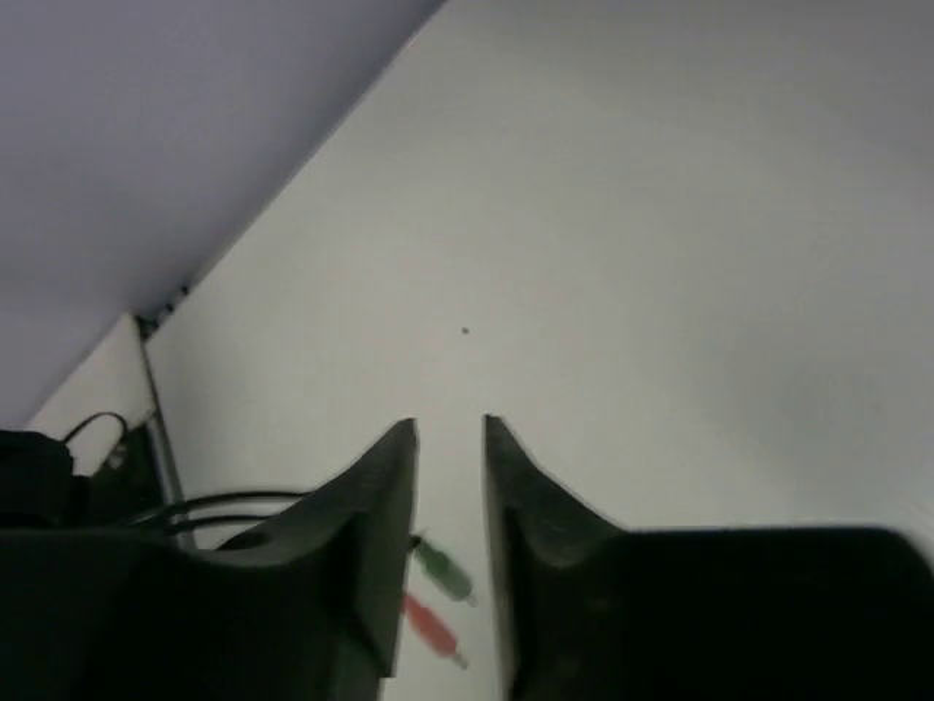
In image coordinates, the red plug @ (x=428, y=624) lies on the following side of the gripper: left.
For the green plug @ (x=445, y=574) to end up where the red plug @ (x=428, y=624) is, the camera-frame move is 0.010 m to the left, 0.028 m down and 0.007 m back.
